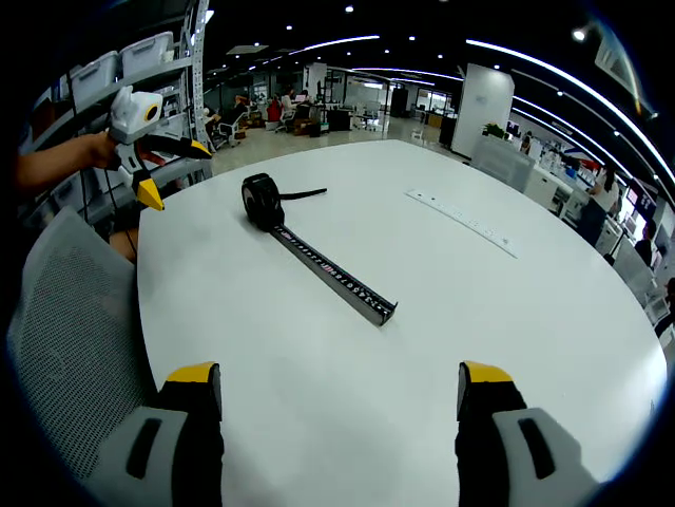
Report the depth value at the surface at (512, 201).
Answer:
around 60.6 cm
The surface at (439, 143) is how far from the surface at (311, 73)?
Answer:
around 384.7 cm
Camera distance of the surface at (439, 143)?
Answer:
around 472.6 cm
